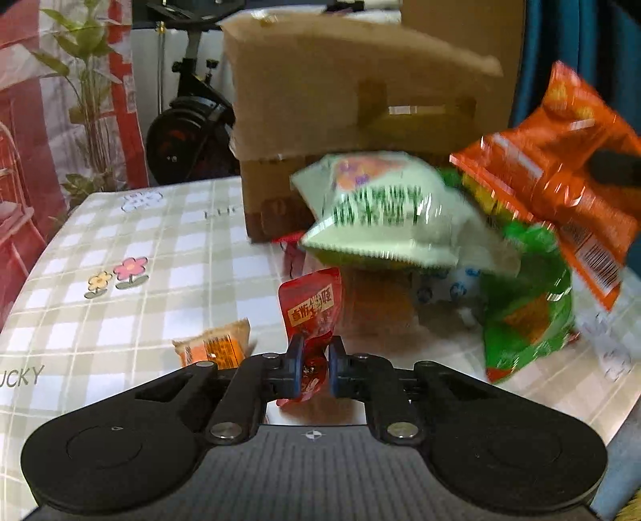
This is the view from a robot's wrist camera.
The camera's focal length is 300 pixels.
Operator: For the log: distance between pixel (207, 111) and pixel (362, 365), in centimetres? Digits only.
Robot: 122.1
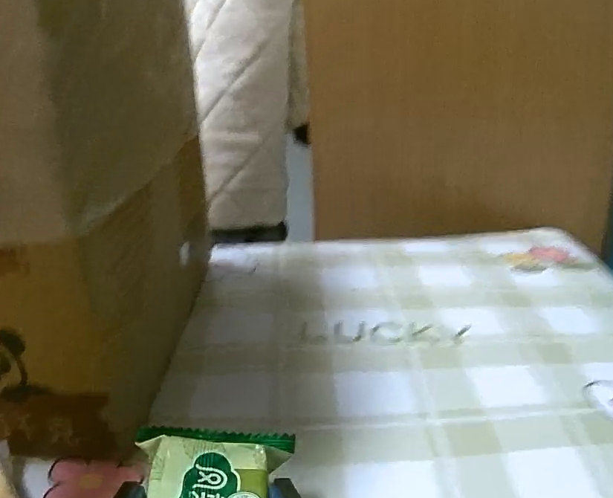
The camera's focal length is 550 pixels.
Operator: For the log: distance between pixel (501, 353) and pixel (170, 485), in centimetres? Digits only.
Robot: 22.5
